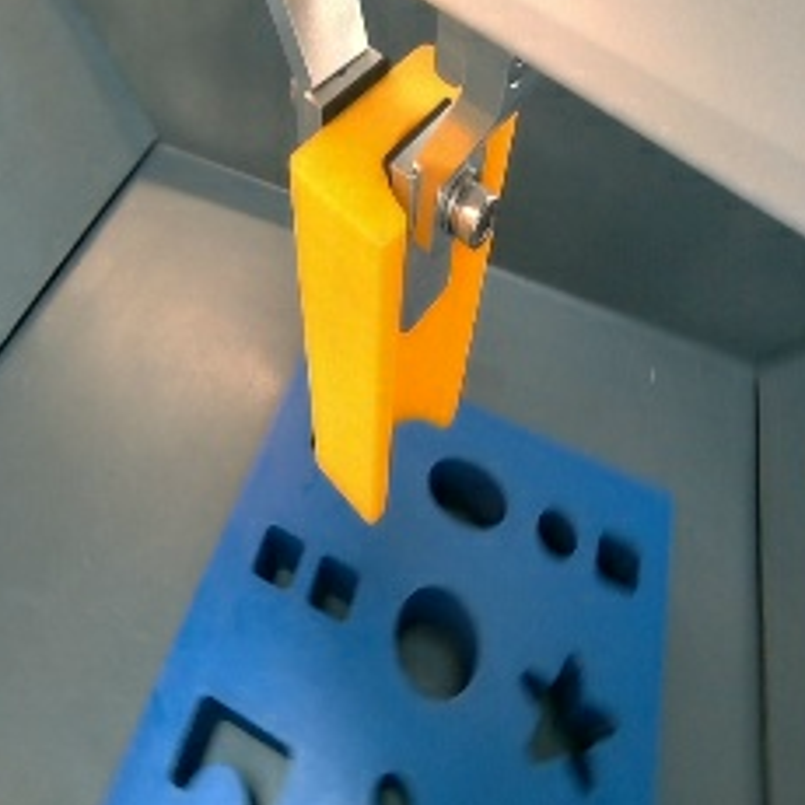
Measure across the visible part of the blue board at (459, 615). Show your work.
Physical size ≈ 24.1 cm
Edge pixels: (195, 601), (663, 626)
Size in the image = √((663 − 195)² + (626 − 601)²) = 469 px
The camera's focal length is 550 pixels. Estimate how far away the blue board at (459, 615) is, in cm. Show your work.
Distance from the camera = focal length × physical size ÷ size in the image = 550 × 24.1 ÷ 469 = 28.3 cm
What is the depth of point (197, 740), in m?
0.274
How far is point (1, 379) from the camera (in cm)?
40.6
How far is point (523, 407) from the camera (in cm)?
39.4
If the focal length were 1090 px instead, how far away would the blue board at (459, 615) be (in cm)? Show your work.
Distance from the camera = focal length × physical size ÷ size in the image = 1090 × 24.1 ÷ 469 = 56.0 cm
